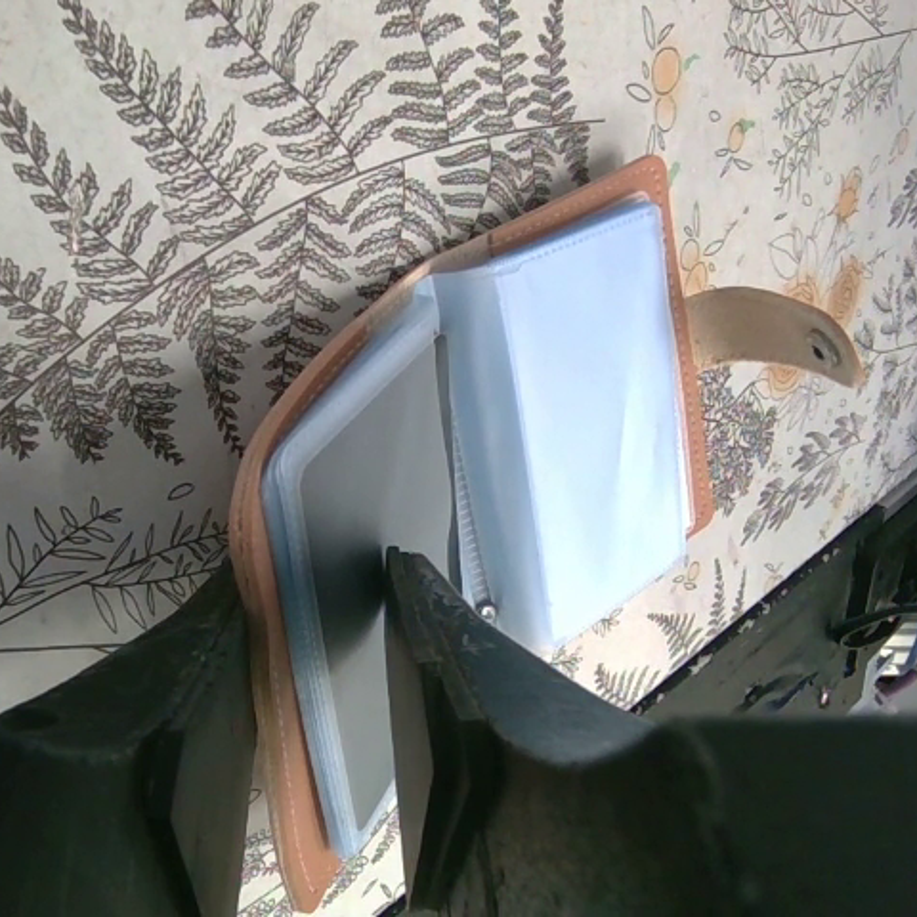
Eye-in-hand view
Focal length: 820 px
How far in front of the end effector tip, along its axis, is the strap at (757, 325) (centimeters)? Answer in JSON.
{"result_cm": 9.1}
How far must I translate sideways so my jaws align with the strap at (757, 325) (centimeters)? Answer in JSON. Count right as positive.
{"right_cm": 11.5}
